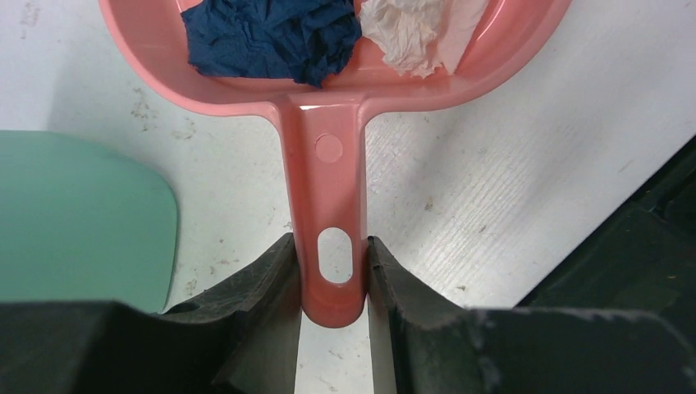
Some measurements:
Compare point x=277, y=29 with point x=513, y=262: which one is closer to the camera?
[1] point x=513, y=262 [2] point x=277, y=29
[2]
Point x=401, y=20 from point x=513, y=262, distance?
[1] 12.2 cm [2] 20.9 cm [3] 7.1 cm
[2]
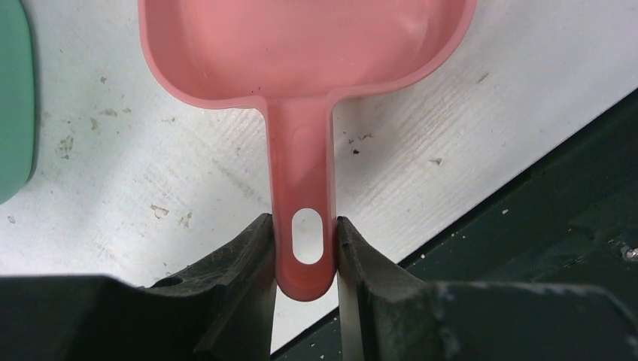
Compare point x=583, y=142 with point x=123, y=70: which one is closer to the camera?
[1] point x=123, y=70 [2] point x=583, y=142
[2]
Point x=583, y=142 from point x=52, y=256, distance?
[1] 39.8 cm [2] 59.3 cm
[1]
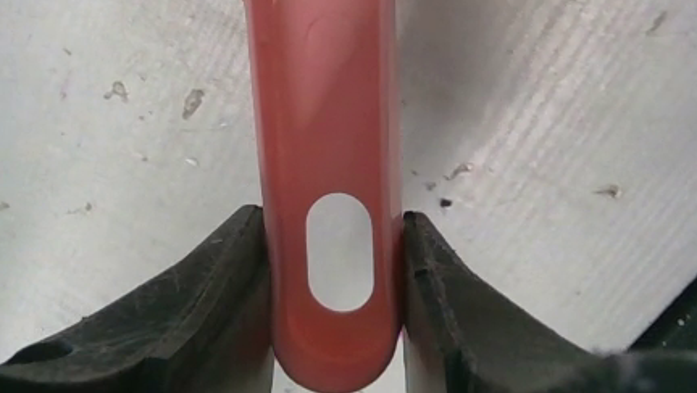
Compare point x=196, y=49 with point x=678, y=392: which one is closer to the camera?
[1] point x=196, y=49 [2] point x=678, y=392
[2]
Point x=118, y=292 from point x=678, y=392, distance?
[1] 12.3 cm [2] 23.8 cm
[2]
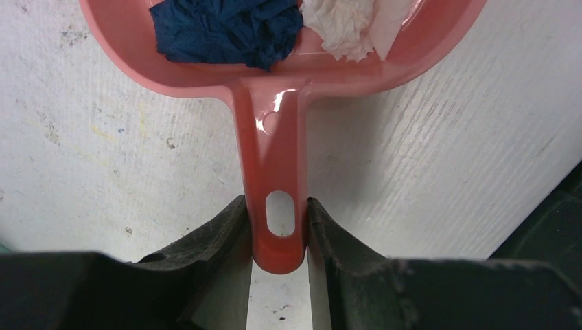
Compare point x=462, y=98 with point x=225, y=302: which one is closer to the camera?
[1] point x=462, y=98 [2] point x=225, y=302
[2]
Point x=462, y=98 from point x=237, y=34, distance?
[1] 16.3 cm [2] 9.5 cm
[2]
